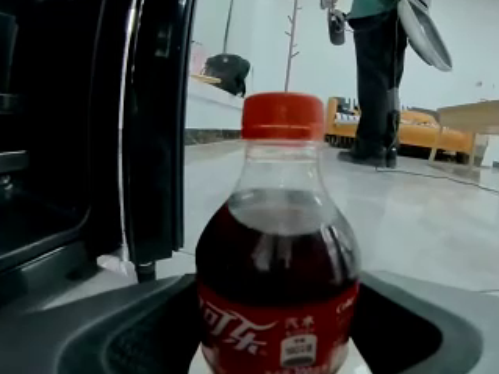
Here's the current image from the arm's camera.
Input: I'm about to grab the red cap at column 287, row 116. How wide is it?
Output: 1.5 centimeters
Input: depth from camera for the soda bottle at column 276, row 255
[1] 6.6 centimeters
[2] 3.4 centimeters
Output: 1
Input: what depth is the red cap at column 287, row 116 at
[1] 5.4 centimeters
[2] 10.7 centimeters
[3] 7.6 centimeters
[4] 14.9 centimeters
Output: 3
